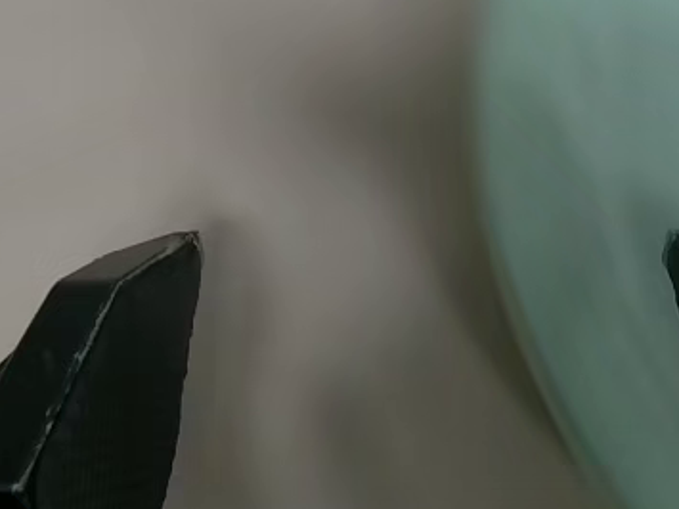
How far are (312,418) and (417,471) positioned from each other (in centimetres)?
1.6

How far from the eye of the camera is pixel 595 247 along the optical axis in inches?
4.15

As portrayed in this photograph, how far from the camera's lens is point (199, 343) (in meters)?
0.11

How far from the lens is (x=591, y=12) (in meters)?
0.12

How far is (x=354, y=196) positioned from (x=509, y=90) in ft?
0.09

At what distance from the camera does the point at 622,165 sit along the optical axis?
0.11 m

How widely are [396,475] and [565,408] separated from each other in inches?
0.95

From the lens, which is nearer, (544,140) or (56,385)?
(56,385)

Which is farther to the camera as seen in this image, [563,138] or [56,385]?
[563,138]

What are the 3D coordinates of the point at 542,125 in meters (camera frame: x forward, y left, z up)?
(0.110, -0.030, 0.019)

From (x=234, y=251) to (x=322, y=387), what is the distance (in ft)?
0.08

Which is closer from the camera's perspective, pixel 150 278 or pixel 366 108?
pixel 150 278

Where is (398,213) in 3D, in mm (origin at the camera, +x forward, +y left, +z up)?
(114, -9, 6)

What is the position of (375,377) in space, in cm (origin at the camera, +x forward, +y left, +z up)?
(10.7, -0.5, -1.7)

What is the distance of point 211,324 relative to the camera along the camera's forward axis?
10.9 cm

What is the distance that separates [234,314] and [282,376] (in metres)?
0.01

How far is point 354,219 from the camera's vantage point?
4.49 inches

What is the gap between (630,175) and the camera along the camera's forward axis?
0.354ft

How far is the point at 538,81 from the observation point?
11.2 centimetres

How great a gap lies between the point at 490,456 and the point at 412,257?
29 mm

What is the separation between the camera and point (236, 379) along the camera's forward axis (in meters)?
0.11
